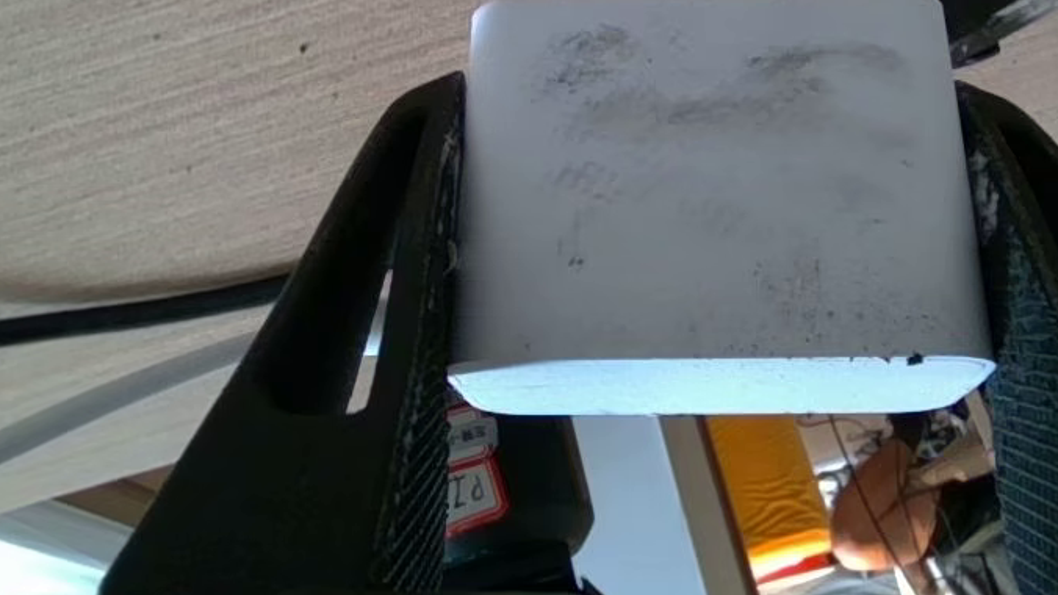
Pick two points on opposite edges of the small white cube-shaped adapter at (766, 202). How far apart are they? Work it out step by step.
True span ~ 5.5 cm
Endpoints: (462, 207), (969, 199)
Span in pixels = sqrt((969 - 462)**2 + (207 - 199)**2) = 507 px
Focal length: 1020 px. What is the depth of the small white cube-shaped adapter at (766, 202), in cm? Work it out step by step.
Depth = focal length * true span / span in pixels = 1020 * 5.5 / 507 = 11.1 cm
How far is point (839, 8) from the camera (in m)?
0.12
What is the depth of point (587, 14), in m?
0.12
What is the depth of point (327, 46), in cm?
18.0
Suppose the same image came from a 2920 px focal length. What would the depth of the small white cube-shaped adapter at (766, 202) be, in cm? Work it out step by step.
Depth = focal length * true span / span in pixels = 2920 * 5.5 / 507 = 31.7 cm
